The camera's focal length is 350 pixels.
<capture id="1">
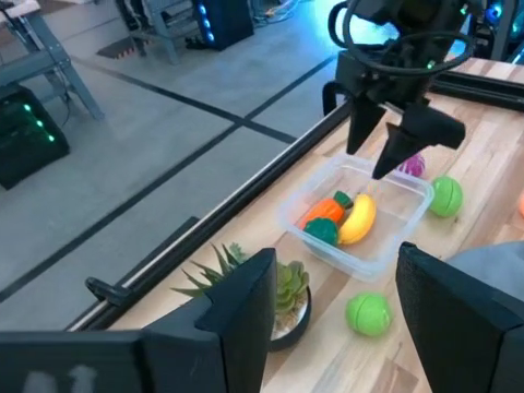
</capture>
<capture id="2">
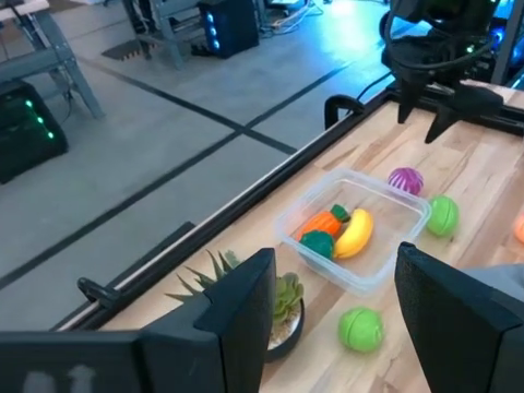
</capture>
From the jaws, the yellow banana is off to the right as seen in the photo.
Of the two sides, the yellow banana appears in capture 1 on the right.
